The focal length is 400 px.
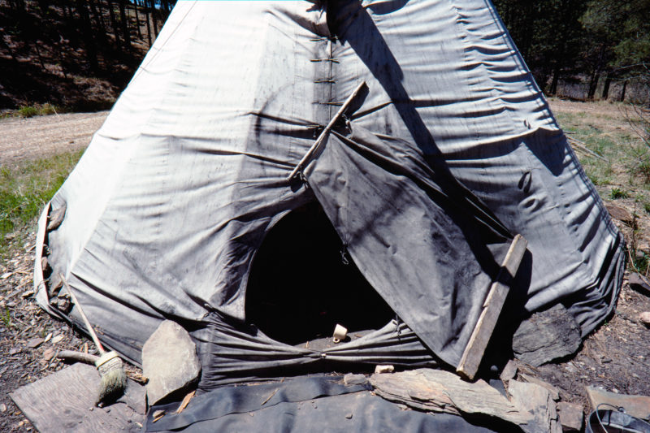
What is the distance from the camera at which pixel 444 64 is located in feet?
11.7

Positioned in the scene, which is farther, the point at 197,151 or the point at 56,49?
the point at 56,49

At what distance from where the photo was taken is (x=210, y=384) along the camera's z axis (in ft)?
9.75

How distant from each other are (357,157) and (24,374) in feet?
10.4

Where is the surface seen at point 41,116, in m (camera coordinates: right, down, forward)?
(-8.54, -3.01, 11.91)

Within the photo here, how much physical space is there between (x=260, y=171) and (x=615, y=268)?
3668 millimetres

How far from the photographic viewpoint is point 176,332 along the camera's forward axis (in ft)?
10.1

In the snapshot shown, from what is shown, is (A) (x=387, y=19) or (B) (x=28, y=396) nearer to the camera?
(B) (x=28, y=396)

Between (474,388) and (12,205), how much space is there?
605cm

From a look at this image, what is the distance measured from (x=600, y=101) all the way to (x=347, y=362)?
2032 cm

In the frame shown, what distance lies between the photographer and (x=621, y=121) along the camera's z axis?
1242cm

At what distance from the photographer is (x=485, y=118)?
3.53 metres

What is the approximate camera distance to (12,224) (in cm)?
511

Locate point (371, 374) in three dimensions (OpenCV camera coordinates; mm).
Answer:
(374, 1261, 3168)

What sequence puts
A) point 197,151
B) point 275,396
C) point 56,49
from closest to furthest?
point 275,396
point 197,151
point 56,49

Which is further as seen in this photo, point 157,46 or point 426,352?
point 157,46

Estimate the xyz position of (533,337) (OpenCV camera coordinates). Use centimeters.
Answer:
(175, 102, 333)

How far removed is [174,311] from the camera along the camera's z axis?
3.10 m

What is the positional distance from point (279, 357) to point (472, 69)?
2.99 m

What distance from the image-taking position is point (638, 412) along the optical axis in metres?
2.79

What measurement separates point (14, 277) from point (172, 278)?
2342 mm

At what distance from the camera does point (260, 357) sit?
3.02m

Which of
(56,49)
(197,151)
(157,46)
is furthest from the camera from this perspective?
(56,49)
